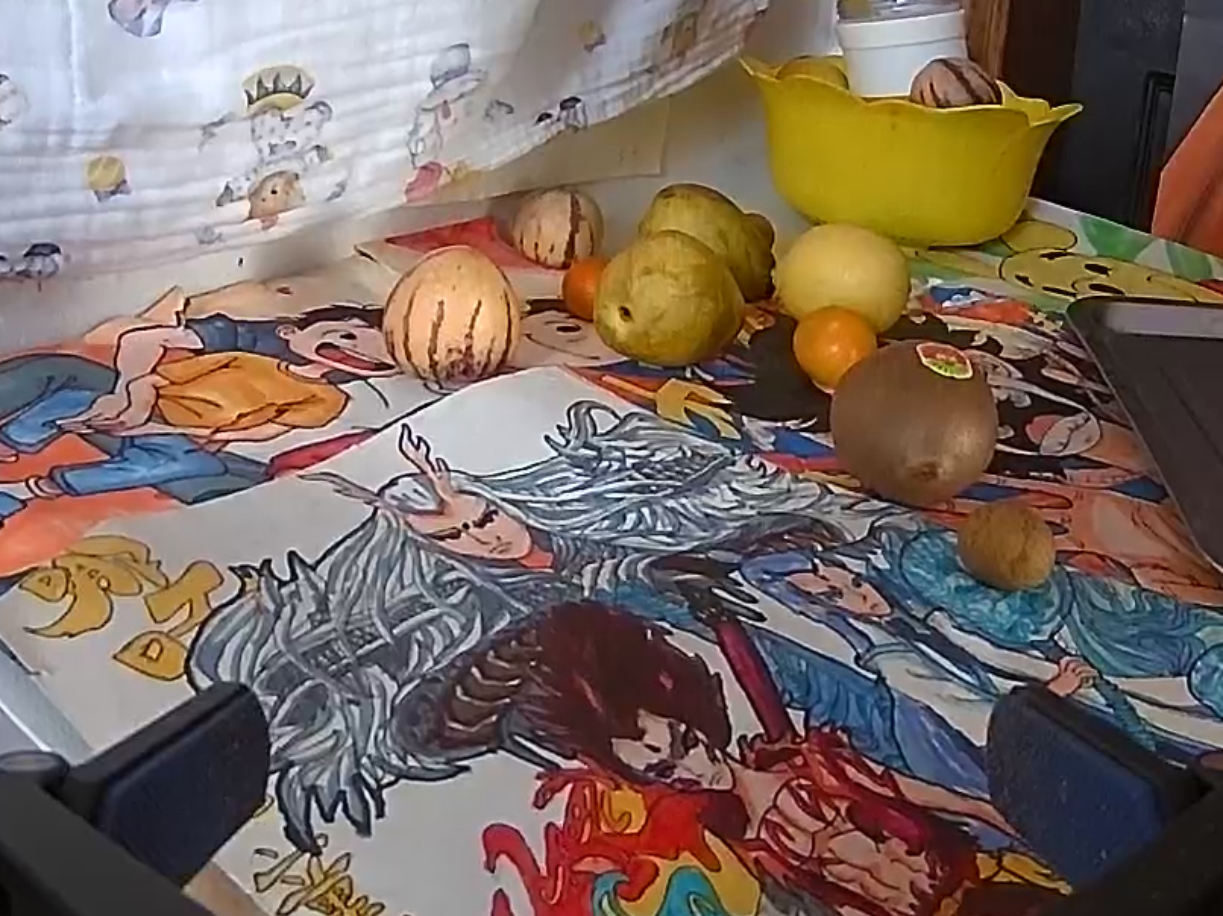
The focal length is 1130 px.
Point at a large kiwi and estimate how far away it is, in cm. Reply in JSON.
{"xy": [915, 425], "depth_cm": 35.0}
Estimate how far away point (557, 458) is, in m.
0.363
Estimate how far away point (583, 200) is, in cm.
58.5
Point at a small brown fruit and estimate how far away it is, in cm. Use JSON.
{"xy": [1006, 546], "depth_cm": 31.2}
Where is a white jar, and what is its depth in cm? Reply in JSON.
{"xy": [903, 38], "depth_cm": 63.8}
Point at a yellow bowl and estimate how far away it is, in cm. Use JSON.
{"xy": [900, 167], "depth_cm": 63.8}
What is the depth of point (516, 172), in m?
0.602
